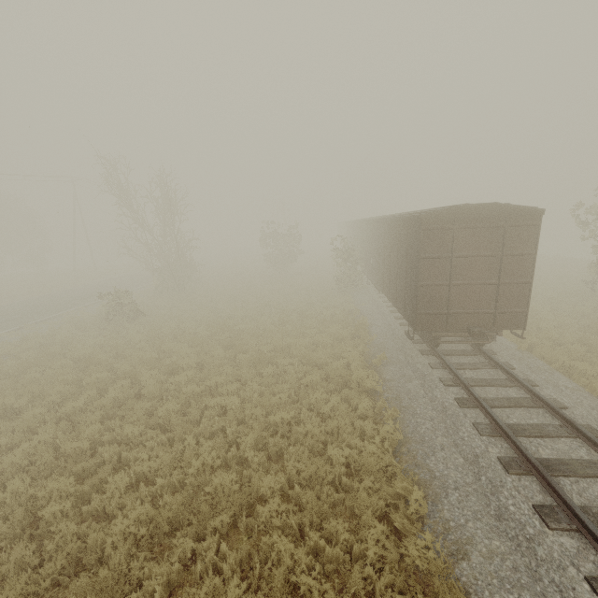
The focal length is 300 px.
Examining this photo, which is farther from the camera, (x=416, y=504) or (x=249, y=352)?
(x=249, y=352)

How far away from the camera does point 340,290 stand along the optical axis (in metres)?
21.6

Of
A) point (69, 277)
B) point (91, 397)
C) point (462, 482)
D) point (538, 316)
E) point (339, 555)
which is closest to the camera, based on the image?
point (339, 555)

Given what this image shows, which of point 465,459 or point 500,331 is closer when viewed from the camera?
point 465,459

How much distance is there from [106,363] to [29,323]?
394 inches

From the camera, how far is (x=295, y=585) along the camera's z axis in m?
4.58

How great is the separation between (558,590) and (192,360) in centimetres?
1066

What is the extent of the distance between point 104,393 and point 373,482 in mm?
8669

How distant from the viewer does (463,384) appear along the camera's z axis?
835 centimetres

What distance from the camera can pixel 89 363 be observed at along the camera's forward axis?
453 inches

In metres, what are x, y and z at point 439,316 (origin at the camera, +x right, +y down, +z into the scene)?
(4.50, 0.55, 9.58)

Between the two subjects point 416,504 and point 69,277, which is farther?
point 69,277

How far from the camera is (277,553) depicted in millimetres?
4867

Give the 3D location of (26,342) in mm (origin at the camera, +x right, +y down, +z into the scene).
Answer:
(-12938, 2064, 14203)

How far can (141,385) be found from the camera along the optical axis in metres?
10.3

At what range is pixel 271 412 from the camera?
28.1 ft

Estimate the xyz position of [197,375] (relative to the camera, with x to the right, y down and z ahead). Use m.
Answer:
(-3.66, 2.75, 10.78)

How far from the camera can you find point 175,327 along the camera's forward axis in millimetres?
15031

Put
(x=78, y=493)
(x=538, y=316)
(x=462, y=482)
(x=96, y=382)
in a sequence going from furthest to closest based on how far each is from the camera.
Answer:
(x=538, y=316) → (x=96, y=382) → (x=78, y=493) → (x=462, y=482)

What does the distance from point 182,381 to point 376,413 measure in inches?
240

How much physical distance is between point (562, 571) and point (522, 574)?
18.8 inches

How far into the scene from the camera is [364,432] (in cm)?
766
